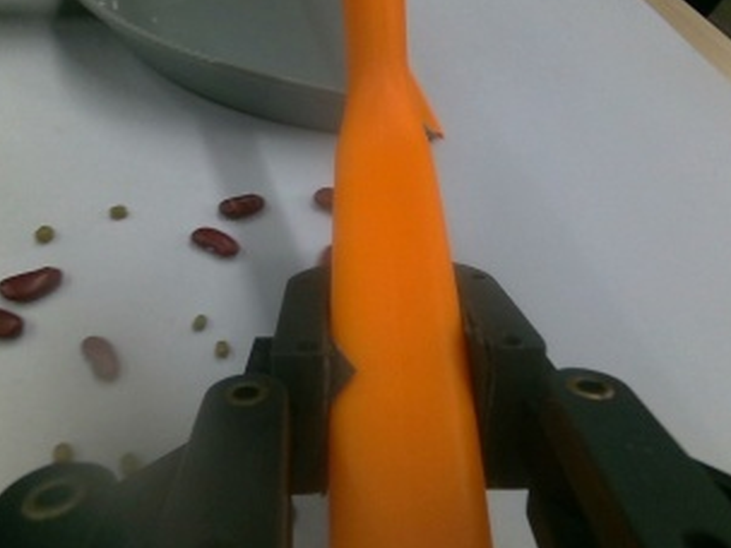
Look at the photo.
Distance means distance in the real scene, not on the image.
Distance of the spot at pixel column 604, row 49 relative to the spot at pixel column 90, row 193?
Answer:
Roughly 29.5 cm in a straight line.
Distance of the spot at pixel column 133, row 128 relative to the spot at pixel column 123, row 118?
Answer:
Roughly 0.7 cm in a straight line.
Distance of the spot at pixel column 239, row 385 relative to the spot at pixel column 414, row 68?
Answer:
Roughly 22.6 cm in a straight line.
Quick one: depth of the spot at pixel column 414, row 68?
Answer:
I'd say 26.0 cm.
